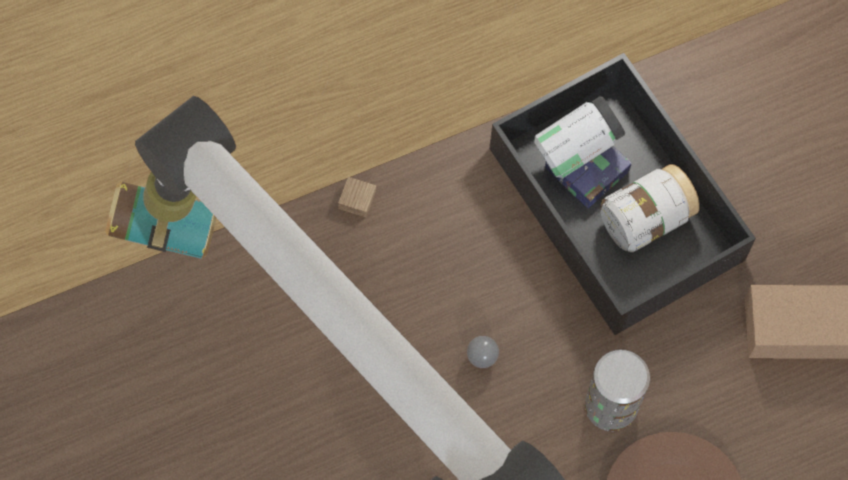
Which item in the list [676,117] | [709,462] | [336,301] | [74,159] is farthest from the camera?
[74,159]

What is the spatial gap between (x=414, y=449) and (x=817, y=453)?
1.625ft

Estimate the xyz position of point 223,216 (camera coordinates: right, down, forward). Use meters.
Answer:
(-0.207, -0.024, 2.050)

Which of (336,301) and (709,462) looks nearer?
(336,301)

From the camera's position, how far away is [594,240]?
2.54 m

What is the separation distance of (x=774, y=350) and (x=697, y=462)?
0.17 m

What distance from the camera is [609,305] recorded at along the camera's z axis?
2.45 metres

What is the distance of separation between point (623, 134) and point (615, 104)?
118 mm

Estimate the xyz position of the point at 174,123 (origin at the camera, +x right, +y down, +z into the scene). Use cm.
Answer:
(-26.2, -12.2, 208.5)

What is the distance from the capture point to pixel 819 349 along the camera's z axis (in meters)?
2.46

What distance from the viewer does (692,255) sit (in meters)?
2.54

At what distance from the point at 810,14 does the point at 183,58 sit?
1190 millimetres

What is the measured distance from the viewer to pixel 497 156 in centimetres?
257.1

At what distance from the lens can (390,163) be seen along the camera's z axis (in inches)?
101.47

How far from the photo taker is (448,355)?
247.9 centimetres

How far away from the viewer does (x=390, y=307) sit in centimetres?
250.2

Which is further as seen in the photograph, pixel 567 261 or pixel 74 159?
pixel 74 159
